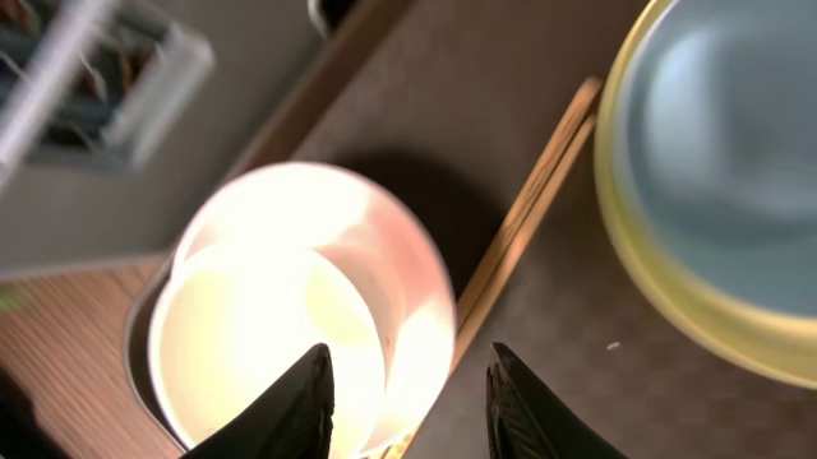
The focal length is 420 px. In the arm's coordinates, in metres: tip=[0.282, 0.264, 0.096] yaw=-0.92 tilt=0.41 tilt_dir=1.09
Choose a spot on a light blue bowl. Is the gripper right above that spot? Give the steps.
Light blue bowl: at (739, 128)
Where the gripper would land: (434, 312)
Offset right in the picture ~ 0.121 m
Offset up in the picture ~ 0.071 m
Picture right, in the arm's axes = (cos(yaw), sin(yaw)) = (cos(-0.92), sin(-0.92)) = (0.606, -0.796)
Picture up, in the arm's axes = (-sin(yaw), cos(yaw)) = (0.796, 0.606)
Move = offset right * picture right + offset up * picture up = 0.121 * (0.606, -0.796) + 0.071 * (0.796, 0.606) = (0.130, -0.053) m
Target = tip + move = (0.282, 0.264) + (0.130, -0.053) = (0.412, 0.211) m
Length of the move = sqrt(0.130**2 + (-0.053)**2) = 0.140 m
Lined up (within 0.02 m)? 0.140 >= 0.02, so no
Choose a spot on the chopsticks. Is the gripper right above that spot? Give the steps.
Chopsticks: at (530, 218)
Where the gripper would land: (434, 312)
Offset right in the picture ~ 0.038 m
Offset up in the picture ~ 0.034 m
Picture right, in the arm's axes = (cos(yaw), sin(yaw)) = (cos(-0.92), sin(-0.92)) = (0.606, -0.796)
Picture up, in the arm's axes = (-sin(yaw), cos(yaw)) = (0.796, 0.606)
Move = offset right * picture right + offset up * picture up = 0.038 * (0.606, -0.796) + 0.034 * (0.796, 0.606) = (0.050, -0.010) m
Target = tip + move = (0.282, 0.264) + (0.050, -0.010) = (0.332, 0.254) m
Length of the move = sqrt(0.050**2 + (-0.010)**2) = 0.051 m
Lined up (within 0.02 m)? 0.051 >= 0.02, so no
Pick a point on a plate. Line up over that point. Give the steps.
Plate: at (664, 293)
Where the gripper would land: (434, 312)
Offset right in the picture ~ 0.092 m
Offset up in the picture ~ 0.003 m
Picture right, in the arm's axes = (cos(yaw), sin(yaw)) = (cos(-0.92), sin(-0.92)) = (0.606, -0.796)
Picture up, in the arm's axes = (-sin(yaw), cos(yaw)) = (0.796, 0.606)
Move = offset right * picture right + offset up * picture up = 0.092 * (0.606, -0.796) + 0.003 * (0.796, 0.606) = (0.058, -0.071) m
Target = tip + move = (0.282, 0.264) + (0.058, -0.071) = (0.340, 0.193) m
Length of the move = sqrt(0.058**2 + (-0.071)**2) = 0.092 m
Already lined up (within 0.02 m)? 0.092 >= 0.02, so no
